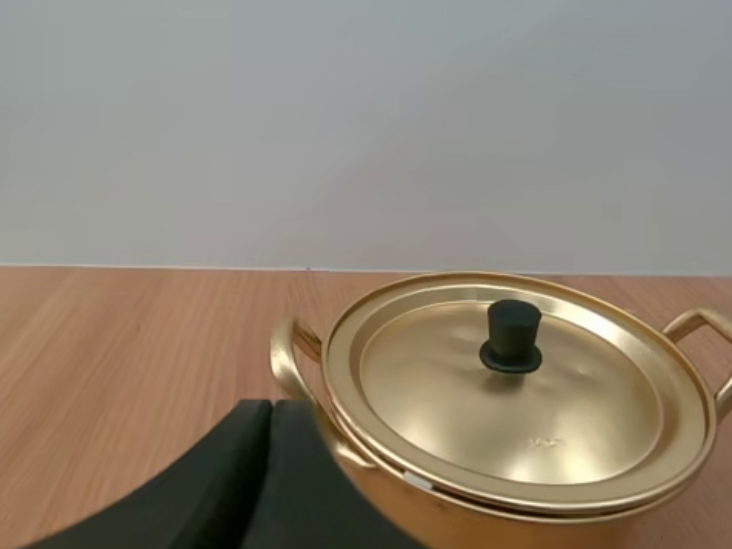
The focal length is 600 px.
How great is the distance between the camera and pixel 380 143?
461mm

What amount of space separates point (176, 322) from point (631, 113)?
0.37 metres

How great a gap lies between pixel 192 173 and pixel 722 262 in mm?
451

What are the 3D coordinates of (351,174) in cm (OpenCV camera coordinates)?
(-1.2, -7.9, 47.2)

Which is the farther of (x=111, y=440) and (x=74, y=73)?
(x=74, y=73)

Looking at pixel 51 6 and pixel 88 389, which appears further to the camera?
pixel 51 6

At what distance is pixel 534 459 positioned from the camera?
0.23 metres

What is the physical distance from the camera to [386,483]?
9.41 inches

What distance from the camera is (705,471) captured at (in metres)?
0.32

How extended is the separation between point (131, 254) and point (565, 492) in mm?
402

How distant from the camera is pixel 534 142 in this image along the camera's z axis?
1.530 ft

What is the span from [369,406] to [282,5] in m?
0.29

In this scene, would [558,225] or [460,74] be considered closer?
[460,74]

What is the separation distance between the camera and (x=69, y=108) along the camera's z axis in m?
0.43

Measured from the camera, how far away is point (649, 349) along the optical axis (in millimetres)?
292

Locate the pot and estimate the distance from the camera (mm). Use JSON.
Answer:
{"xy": [514, 432], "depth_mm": 237}

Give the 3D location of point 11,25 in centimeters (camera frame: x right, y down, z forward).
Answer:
(-24.8, -17.4, 40.3)

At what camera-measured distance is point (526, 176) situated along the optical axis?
18.88 inches
